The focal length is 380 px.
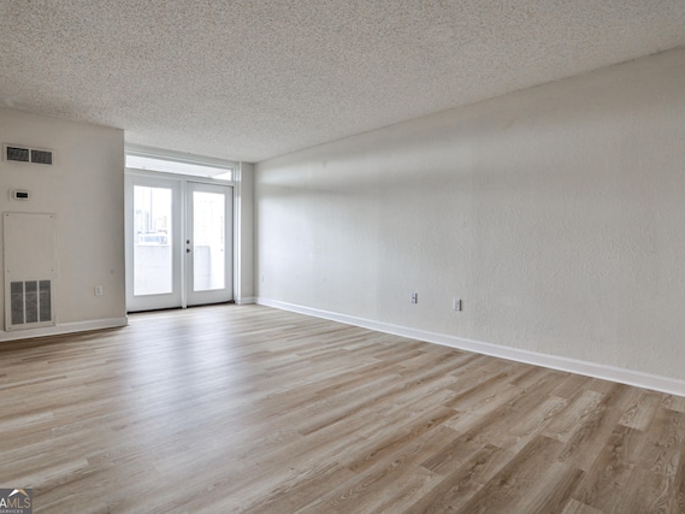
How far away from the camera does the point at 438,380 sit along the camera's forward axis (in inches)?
122

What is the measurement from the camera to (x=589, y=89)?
324 cm

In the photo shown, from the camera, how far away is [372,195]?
4.98m

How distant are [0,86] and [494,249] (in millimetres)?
4951

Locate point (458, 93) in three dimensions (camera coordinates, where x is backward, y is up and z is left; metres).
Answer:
(-3.73, 1.59, -1.12)

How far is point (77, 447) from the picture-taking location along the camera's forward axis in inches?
80.2

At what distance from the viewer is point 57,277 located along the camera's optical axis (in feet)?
14.9

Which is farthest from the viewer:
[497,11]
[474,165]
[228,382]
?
[474,165]

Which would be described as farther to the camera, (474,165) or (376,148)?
(376,148)

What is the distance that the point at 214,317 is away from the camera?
18.6 feet

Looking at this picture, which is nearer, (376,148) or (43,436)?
(43,436)

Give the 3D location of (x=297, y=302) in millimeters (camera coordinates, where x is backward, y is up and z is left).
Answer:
(-6176, -737, 719)

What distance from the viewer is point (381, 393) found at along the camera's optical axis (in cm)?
283

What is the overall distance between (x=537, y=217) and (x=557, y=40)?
1.44m

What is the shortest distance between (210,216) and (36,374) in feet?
13.0

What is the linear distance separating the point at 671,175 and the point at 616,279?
2.83 ft

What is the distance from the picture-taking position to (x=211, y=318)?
220 inches

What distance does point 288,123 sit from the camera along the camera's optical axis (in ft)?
15.4

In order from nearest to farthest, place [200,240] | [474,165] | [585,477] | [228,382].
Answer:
[585,477]
[228,382]
[474,165]
[200,240]

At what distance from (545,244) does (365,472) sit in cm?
265

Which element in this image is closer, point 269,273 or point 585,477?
point 585,477

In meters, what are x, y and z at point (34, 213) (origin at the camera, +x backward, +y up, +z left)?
(-4.39, 0.50, 3.54)

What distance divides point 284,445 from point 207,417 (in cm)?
64
